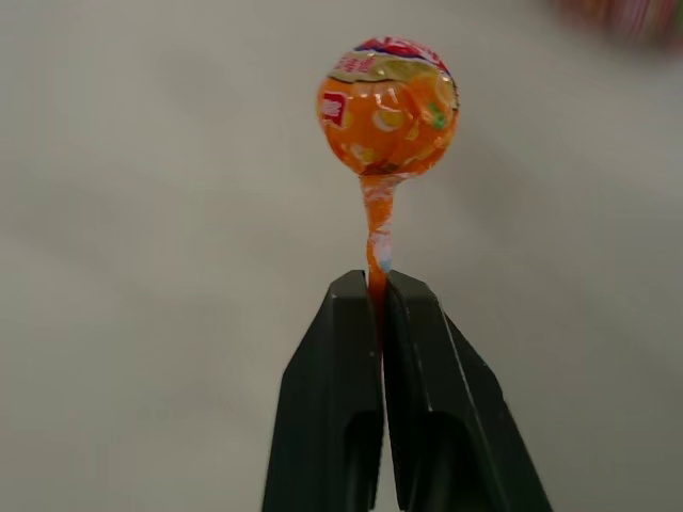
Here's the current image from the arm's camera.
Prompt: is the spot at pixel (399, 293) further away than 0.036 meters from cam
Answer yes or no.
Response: Yes

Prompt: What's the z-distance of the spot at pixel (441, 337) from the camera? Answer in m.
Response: Close to 0.070 meters.

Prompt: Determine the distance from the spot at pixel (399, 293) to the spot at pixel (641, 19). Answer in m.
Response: Approximately 0.222 meters.

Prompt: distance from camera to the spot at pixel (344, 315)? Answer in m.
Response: I'd say 0.073 meters.

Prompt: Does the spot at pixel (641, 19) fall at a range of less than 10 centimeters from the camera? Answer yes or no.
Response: No

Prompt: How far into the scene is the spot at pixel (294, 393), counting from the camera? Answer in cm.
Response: It's roughly 6.3 centimeters from the lens.

